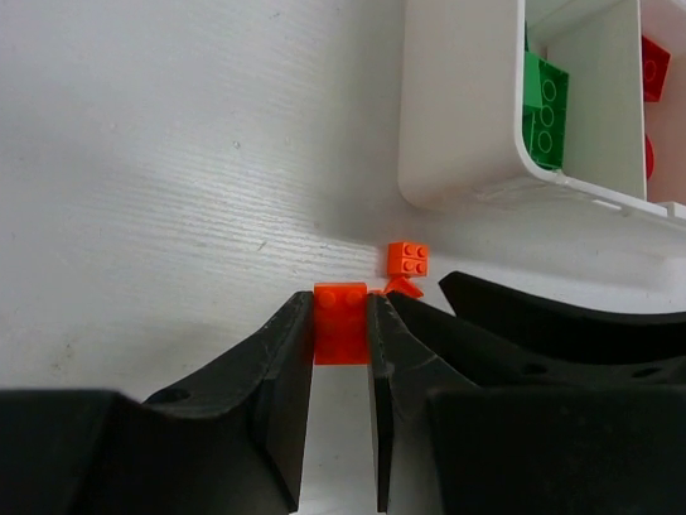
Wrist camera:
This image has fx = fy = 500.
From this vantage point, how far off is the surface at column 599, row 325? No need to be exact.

188 millimetres

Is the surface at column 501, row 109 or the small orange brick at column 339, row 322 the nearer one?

the small orange brick at column 339, row 322

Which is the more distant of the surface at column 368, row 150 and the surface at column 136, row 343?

the surface at column 368, row 150

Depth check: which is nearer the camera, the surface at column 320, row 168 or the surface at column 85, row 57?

the surface at column 85, row 57

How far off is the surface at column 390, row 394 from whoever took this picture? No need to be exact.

76 millimetres

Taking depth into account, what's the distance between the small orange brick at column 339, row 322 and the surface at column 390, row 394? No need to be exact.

74 millimetres

